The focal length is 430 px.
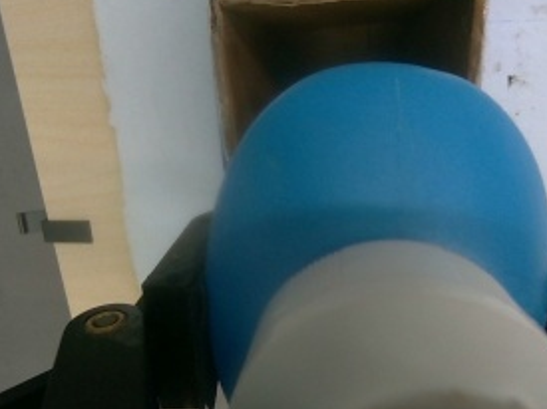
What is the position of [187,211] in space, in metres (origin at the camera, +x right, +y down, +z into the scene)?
(-0.071, 0.006, 0.373)

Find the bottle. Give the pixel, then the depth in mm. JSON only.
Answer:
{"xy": [386, 187], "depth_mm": 72}

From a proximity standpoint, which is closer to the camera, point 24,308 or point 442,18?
point 442,18

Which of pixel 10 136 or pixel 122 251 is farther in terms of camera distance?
pixel 10 136

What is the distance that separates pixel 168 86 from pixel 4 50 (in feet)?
2.925

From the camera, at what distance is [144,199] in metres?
0.377

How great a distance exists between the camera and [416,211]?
7.0 centimetres

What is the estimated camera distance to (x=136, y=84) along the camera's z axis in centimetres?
35.1

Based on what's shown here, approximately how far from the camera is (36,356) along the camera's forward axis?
125.1cm

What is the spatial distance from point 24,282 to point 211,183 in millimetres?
1043

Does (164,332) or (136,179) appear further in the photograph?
(136,179)

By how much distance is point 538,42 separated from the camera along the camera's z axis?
29.3cm

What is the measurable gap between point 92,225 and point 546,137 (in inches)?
15.13

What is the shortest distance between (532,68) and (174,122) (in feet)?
0.899

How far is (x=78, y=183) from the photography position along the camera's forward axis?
1.285ft

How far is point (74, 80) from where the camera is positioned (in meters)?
0.366

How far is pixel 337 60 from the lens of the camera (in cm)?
31.1

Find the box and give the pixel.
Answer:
(347, 24)

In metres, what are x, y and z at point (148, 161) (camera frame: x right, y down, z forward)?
(-0.102, -0.035, 0.366)
